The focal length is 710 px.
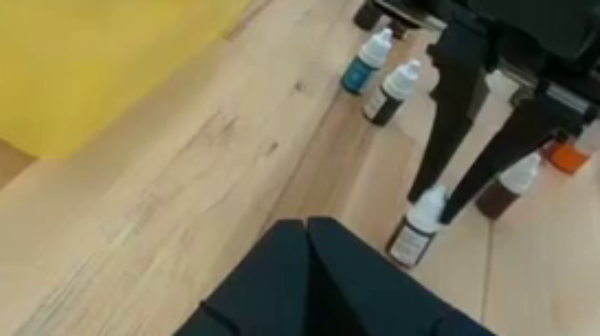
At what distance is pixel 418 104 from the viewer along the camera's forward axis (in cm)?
53.2

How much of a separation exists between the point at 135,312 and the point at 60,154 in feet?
0.269

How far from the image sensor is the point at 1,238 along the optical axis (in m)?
0.263

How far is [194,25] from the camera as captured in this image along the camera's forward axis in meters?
0.384

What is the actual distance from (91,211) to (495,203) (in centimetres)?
26.4

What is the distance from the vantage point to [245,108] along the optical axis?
0.411m

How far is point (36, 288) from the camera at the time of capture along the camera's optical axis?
0.255 metres

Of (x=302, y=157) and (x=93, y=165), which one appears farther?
(x=302, y=157)

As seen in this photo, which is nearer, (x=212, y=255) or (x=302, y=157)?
(x=212, y=255)

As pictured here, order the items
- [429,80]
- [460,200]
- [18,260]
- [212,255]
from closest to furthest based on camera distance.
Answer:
[18,260]
[212,255]
[460,200]
[429,80]

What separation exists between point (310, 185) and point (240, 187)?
0.048 meters

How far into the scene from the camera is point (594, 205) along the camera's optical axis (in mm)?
555

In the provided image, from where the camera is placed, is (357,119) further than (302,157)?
Yes

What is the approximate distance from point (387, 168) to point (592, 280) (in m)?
0.150

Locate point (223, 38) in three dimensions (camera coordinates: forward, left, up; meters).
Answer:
(0.457, 0.051, 0.084)

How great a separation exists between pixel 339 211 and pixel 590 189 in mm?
276

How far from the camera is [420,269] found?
1.262 ft

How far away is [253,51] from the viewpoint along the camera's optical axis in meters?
0.464

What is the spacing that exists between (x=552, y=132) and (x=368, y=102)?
6.16 inches

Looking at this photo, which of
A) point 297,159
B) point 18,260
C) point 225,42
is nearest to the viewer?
point 18,260

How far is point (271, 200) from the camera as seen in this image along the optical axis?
1.187 ft

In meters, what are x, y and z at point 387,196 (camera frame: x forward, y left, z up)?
(0.421, -0.050, -0.016)

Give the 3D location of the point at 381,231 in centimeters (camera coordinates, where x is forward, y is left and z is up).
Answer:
(39.1, -4.3, -3.4)
